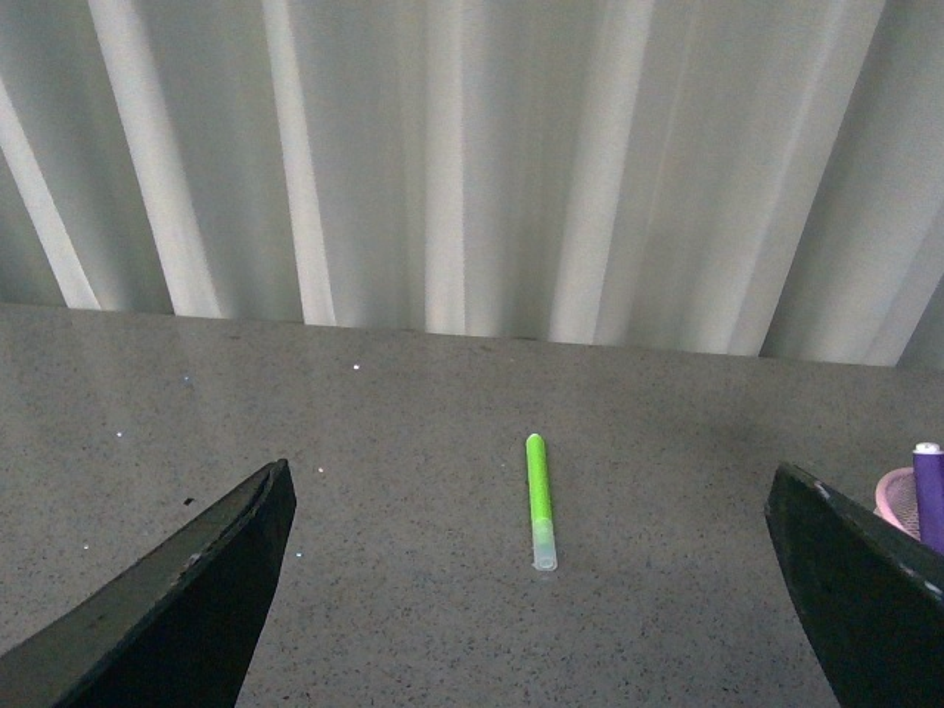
Q: What distance along the pointing axis separates the jaws from the purple pen located at x=929, y=457?
(A) 0.109 metres (B) 0.196 metres
A: (B)
Q: Would you say the purple pen located at x=929, y=457 is left or right of the gripper?
(A) right (B) left
A: (A)
